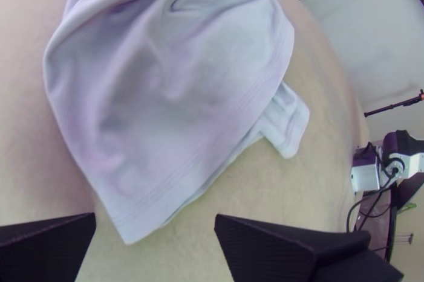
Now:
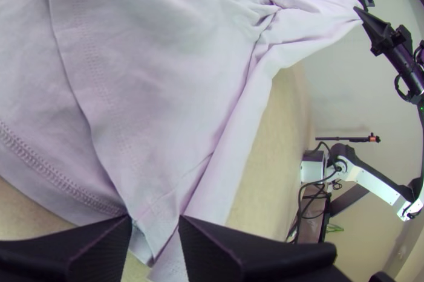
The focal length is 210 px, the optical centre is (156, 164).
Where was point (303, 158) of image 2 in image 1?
[354, 163]
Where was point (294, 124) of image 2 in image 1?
[333, 126]
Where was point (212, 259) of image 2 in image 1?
on the gripper
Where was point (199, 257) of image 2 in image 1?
on the gripper
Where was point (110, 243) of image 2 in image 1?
on the gripper
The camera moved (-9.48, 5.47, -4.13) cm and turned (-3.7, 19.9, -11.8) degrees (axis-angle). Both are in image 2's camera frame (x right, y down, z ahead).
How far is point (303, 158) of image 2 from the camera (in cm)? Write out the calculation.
Same point in image 1: (354, 163)
Lens distortion: too large to triangulate
Depth by eye ≈ 40.2 cm
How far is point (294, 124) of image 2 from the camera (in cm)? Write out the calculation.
Same point in image 1: (333, 126)
Lens distortion: too large to triangulate
Depth by eye ≈ 35.6 cm
